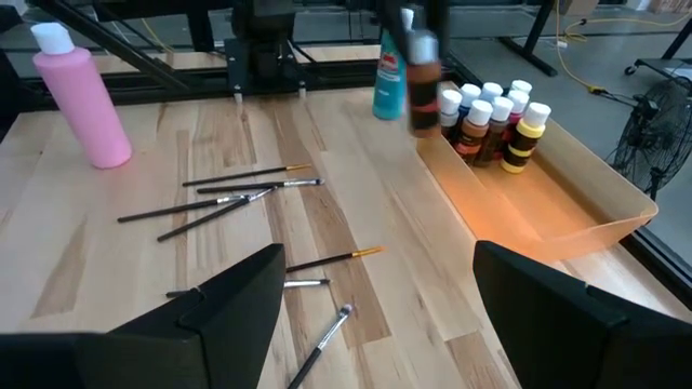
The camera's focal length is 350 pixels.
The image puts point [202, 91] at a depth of 56.4 cm.
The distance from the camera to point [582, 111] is 241.5 cm.
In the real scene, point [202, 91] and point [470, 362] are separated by 53.5 cm, point to point.
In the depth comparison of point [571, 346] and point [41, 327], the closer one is point [571, 346].
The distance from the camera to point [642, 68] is 300.5 cm.
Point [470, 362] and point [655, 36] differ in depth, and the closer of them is point [470, 362].
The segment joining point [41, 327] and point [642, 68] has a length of 406.2 cm.
